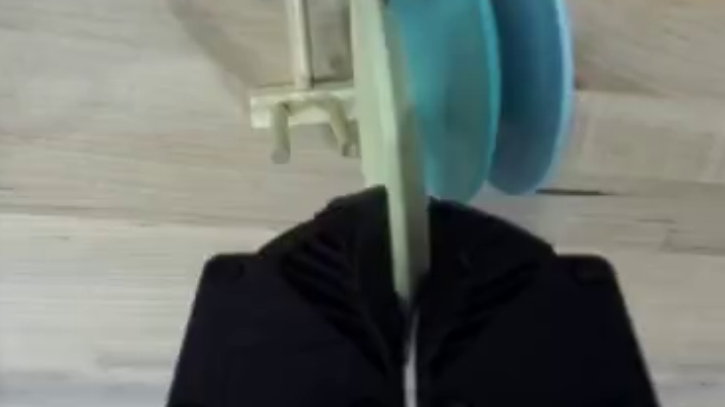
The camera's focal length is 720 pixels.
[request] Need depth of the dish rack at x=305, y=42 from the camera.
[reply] Depth: 32.9 cm.
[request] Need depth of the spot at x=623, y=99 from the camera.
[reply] Depth: 36.7 cm.
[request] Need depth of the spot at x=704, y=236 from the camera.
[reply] Depth: 41.0 cm.
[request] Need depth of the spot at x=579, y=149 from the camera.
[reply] Depth: 37.7 cm.
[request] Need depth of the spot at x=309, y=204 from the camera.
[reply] Depth: 37.3 cm.
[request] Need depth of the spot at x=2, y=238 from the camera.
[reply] Depth: 36.4 cm.
